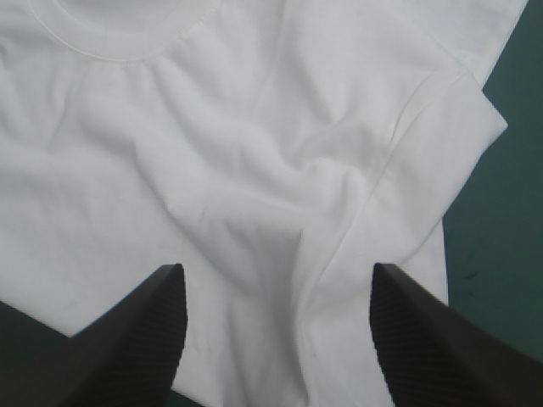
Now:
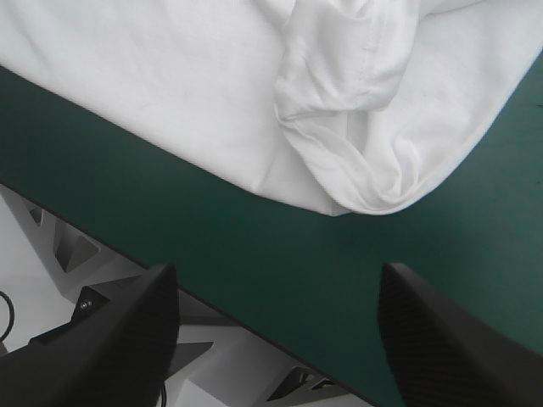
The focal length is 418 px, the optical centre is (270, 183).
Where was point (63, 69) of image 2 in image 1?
out of view
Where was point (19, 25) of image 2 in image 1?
out of view
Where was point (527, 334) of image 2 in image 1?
out of view
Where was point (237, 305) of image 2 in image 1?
out of view
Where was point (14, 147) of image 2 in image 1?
out of view
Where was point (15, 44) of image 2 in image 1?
out of view
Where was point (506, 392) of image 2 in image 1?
on the gripper
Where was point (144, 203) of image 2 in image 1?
hidden
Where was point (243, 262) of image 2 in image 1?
out of view
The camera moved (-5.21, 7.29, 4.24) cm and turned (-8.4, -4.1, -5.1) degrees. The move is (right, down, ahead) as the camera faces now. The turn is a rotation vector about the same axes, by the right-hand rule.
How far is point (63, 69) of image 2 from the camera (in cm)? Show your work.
Same point in image 1: out of view, so can't triangulate
Estimated depth ≈ 28.7 cm
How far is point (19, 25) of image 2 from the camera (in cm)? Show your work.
Same point in image 1: out of view, so can't triangulate
Estimated depth ≈ 29.6 cm
